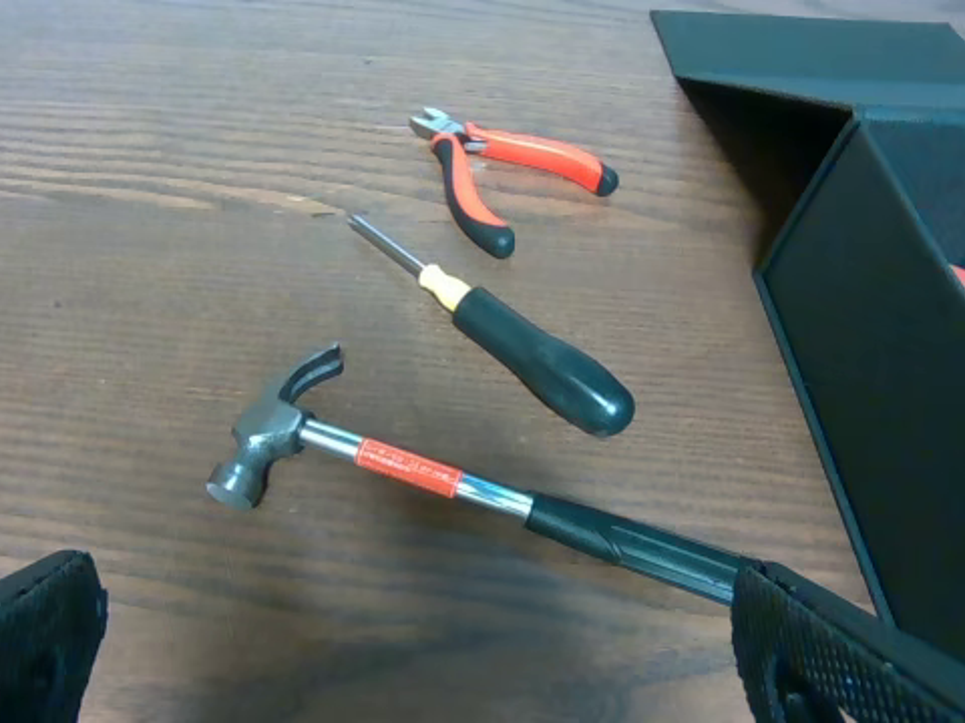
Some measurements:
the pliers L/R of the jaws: right
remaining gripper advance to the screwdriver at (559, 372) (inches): 5.3
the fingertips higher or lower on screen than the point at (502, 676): higher
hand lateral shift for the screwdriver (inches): right by 1.9
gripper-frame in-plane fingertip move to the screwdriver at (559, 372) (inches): right by 1.9; down by 1.3
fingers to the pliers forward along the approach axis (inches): 10.5
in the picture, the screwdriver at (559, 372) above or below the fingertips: above
